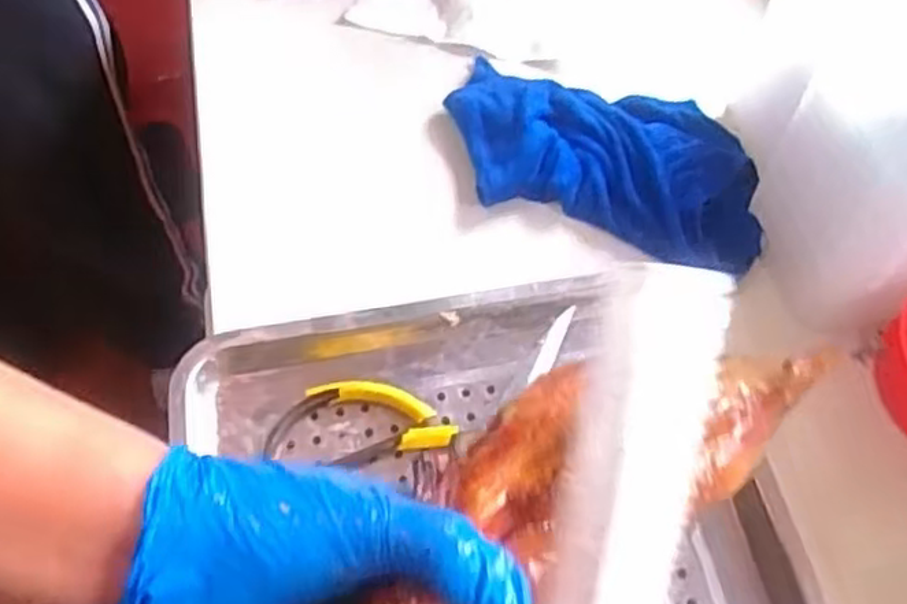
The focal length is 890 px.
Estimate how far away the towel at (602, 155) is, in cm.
71.6
